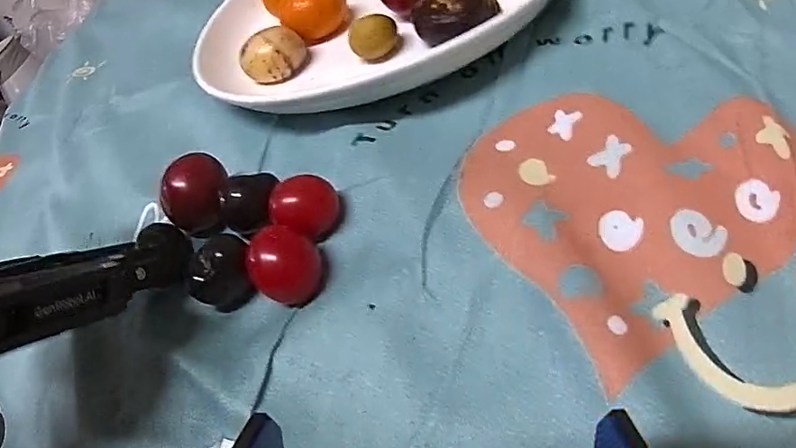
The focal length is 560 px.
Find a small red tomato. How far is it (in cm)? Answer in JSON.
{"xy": [287, 265], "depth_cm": 21.3}
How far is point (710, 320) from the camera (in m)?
0.170
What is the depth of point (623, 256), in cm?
19.2
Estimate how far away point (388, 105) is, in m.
0.281
